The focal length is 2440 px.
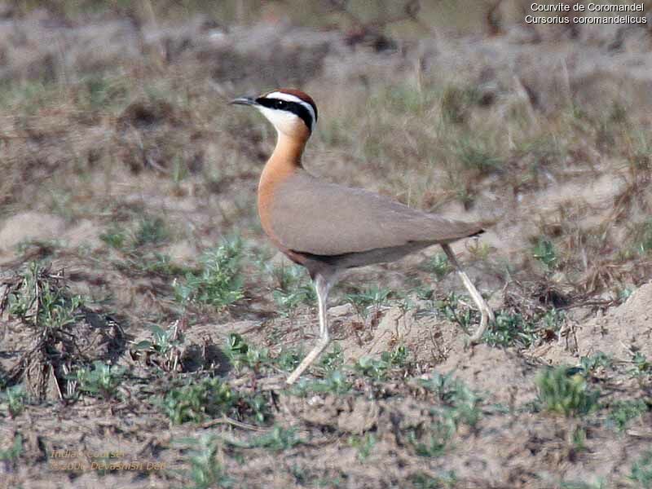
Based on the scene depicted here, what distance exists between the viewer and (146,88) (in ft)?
57.1

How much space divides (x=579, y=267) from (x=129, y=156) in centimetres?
381

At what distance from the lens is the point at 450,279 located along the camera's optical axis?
13.7 metres

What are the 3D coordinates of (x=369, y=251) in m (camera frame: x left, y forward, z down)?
(-0.19, 10.78, 0.03)

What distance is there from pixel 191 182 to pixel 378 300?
4.77 m

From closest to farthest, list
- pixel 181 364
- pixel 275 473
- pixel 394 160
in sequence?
pixel 275 473, pixel 181 364, pixel 394 160

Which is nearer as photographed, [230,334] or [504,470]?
[504,470]

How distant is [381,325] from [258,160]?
222 inches

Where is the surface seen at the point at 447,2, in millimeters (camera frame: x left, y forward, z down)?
(-968, 19375, -1927)

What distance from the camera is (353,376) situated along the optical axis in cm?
1006

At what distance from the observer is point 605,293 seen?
12.9 m

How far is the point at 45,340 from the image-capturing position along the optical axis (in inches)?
408

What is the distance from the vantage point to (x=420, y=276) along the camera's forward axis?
14.0 metres

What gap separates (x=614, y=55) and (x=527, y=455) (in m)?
10.7

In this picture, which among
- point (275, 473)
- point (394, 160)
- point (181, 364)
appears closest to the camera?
point (275, 473)

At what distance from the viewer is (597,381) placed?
983 cm

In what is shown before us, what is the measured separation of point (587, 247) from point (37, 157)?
398 centimetres

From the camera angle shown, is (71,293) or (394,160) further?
(394,160)

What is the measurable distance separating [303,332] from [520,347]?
1.42 meters

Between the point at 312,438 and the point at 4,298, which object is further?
the point at 4,298

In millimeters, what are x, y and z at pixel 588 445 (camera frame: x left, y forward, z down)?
(-936, 8703, 717)

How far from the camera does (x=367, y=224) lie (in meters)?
10.7

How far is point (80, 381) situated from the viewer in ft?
32.4
